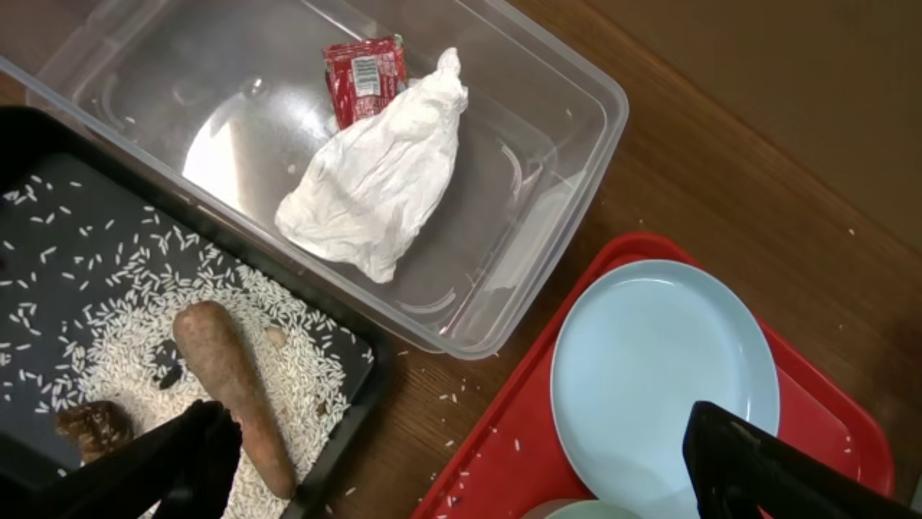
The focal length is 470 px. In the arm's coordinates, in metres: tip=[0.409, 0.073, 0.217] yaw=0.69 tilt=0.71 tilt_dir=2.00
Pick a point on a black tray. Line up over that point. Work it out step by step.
Black tray: at (29, 144)
Spot straight below the gripper: (386, 385)
Error right in the image ~ -0.225 m
Error up in the image ~ 0.143 m
Image right, in the arm's axes = (cos(yaw), sin(yaw)) = (cos(0.69), sin(0.69)) = (0.771, 0.637)
Image up, in the arm's axes = (-sin(yaw), cos(yaw)) = (-0.637, 0.771)
Move = error right * image right + error up * image up = -0.225 * (0.771, 0.637) + 0.143 * (-0.637, 0.771) = (-0.265, -0.033) m
Goal = tip + move = (0.409, 0.073) + (-0.265, -0.033) = (0.144, 0.040) m
Length of the move = sqrt((-0.265)**2 + (-0.033)**2) = 0.267 m
Lined up to begin with (within 0.02 m)? 0.267 >= 0.02, so no
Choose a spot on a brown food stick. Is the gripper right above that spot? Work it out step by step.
Brown food stick: at (231, 389)
Spot straight below the gripper: (386, 385)
Error right in the image ~ -0.089 m
Error up in the image ~ -0.001 m
Image right, in the arm's axes = (cos(yaw), sin(yaw)) = (cos(0.69), sin(0.69)) = (0.771, 0.637)
Image up, in the arm's axes = (-sin(yaw), cos(yaw)) = (-0.637, 0.771)
Move = error right * image right + error up * image up = -0.089 * (0.771, 0.637) + (-0.001) * (-0.637, 0.771) = (-0.068, -0.057) m
Goal = tip + move = (0.409, 0.073) + (-0.068, -0.057) = (0.341, 0.016) m
Length of the move = sqrt((-0.068)**2 + (-0.057)**2) = 0.089 m
Lined up (within 0.02 m)? 0.089 >= 0.02, so no
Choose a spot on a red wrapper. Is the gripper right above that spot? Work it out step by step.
Red wrapper: at (365, 80)
Spot straight below the gripper: (386, 385)
Error right in the image ~ -0.024 m
Error up in the image ~ 0.202 m
Image right, in the arm's axes = (cos(yaw), sin(yaw)) = (cos(0.69), sin(0.69)) = (0.771, 0.637)
Image up, in the arm's axes = (-sin(yaw), cos(yaw)) = (-0.637, 0.771)
Move = error right * image right + error up * image up = -0.024 * (0.771, 0.637) + 0.202 * (-0.637, 0.771) = (-0.147, 0.140) m
Goal = tip + move = (0.409, 0.073) + (-0.147, 0.140) = (0.262, 0.213) m
Length of the move = sqrt((-0.147)**2 + 0.140**2) = 0.203 m
Lined up (within 0.02 m)? 0.203 >= 0.02, so no
